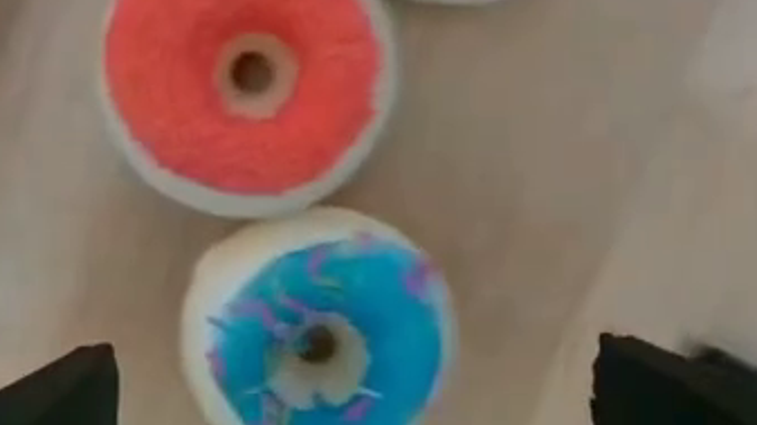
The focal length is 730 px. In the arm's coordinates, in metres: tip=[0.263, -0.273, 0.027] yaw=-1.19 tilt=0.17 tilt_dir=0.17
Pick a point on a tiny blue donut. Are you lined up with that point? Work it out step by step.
Tiny blue donut: pixel (317, 324)
Going straight down, the gripper lands at: (340, 331)
Offset right in the picture: about -0.003 m
Offset up in the picture: about 0.000 m
Picture right, in the arm's axes = (cos(yaw), sin(yaw)) = (cos(-1.19), sin(-1.19)) = (0.372, -0.928)
Picture up, in the arm's axes = (-sin(yaw), cos(yaw)) = (0.928, 0.372)
Move = offset right * picture right + offset up * picture up = -0.003 * (0.372, -0.928) + 0.000 * (0.928, 0.372) = (-0.001, 0.003) m
Goal = tip + move = (0.263, -0.273) + (-0.001, 0.003) = (0.262, -0.270) m
Length of the move = sqrt((-0.001)^2 + 0.003^2) = 0.003 m
Lined up (within 0.02 m)? 0.003 < 0.02, so yes
